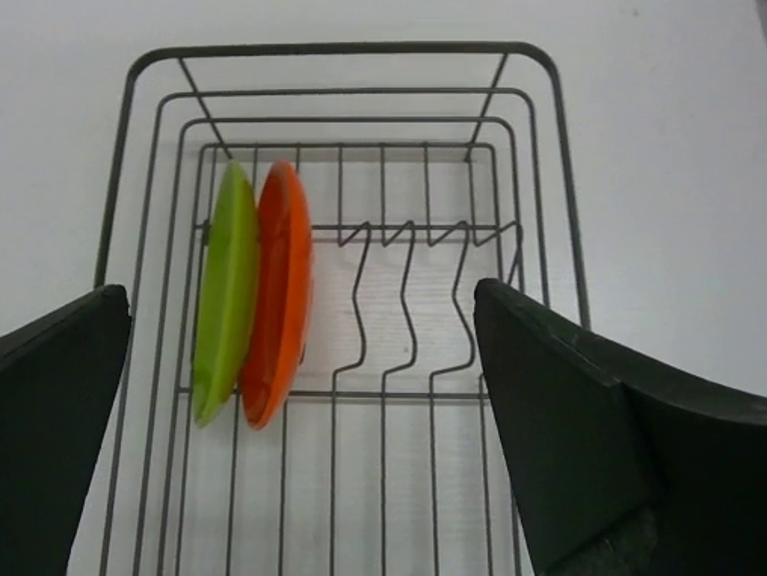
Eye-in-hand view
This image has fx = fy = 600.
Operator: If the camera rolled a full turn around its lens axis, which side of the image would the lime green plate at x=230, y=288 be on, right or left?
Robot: Left
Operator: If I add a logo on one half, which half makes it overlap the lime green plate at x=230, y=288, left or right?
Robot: Left
